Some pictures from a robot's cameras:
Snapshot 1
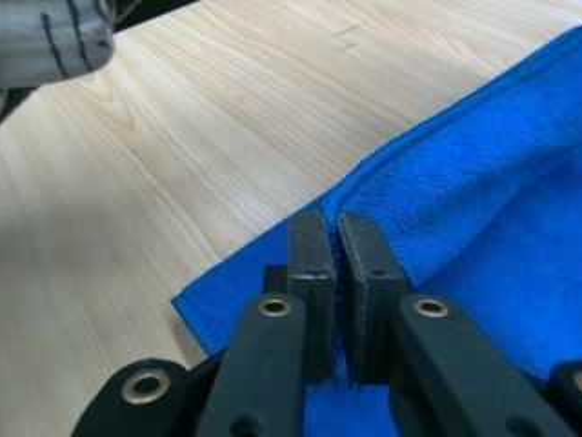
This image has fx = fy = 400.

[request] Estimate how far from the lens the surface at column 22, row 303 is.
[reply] 190 millimetres.
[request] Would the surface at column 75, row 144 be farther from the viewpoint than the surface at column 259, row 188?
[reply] Yep
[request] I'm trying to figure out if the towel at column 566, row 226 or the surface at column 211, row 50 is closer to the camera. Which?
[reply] The towel at column 566, row 226 is nearer.
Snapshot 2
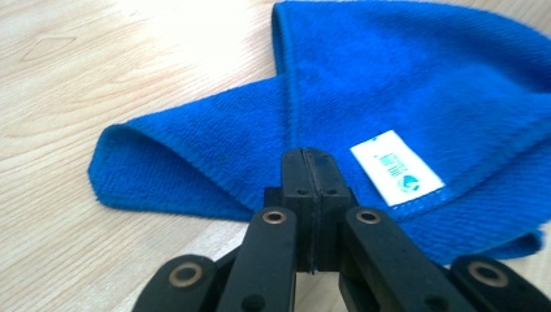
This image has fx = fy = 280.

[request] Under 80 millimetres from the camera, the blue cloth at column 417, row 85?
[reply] Nope
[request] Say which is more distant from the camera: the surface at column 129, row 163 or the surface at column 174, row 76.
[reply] The surface at column 174, row 76 is the more distant one.
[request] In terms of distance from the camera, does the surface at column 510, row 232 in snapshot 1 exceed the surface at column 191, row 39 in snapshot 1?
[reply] Nope
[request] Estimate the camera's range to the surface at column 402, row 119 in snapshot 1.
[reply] Looks like 249 millimetres.
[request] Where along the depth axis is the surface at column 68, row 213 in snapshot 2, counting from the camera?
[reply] 118 millimetres or so.
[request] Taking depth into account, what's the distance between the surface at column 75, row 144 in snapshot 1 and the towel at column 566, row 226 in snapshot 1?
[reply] Roughly 289 millimetres.
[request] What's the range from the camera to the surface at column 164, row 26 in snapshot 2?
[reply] About 184 millimetres.
